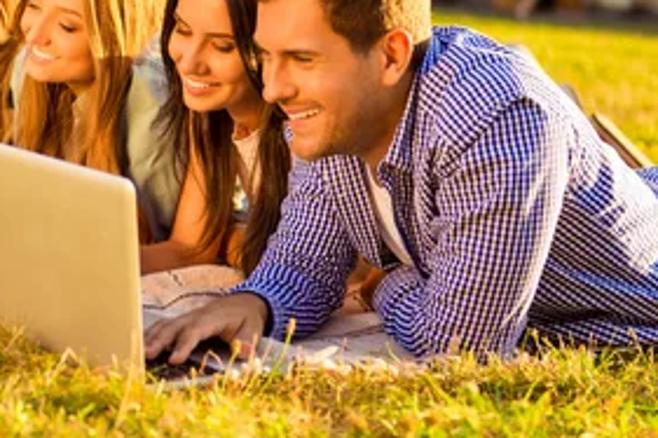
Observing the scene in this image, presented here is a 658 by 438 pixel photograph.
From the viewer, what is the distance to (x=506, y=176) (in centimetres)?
376

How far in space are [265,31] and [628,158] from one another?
6.23 ft

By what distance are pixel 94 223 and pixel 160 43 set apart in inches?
63.2

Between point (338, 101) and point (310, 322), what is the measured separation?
24.5 inches

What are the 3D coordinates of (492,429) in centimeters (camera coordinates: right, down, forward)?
(27, 35, 321)

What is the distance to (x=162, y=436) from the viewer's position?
306 cm

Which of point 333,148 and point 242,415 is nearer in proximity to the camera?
point 242,415

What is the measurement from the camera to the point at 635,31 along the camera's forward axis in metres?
26.7

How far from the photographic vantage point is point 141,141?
4949mm

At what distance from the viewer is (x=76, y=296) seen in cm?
354

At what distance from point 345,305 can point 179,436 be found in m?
1.60

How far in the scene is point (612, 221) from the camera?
13.3 ft

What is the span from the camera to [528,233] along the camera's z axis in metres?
3.79

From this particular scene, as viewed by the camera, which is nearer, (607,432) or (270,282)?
(607,432)

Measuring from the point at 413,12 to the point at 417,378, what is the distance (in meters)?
0.74

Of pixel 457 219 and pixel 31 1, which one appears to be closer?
pixel 457 219

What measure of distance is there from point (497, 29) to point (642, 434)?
59.2 feet

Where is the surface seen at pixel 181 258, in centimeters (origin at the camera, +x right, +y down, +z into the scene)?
(-38, 10, 484)

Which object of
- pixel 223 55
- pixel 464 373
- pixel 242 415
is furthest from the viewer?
pixel 223 55

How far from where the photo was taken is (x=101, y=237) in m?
3.39

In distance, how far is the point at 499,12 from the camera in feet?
103

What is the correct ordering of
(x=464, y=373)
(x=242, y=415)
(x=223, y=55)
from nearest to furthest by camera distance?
(x=242, y=415) < (x=464, y=373) < (x=223, y=55)

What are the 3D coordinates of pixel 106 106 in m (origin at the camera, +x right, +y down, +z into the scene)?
(-0.58, -0.30, 4.94)
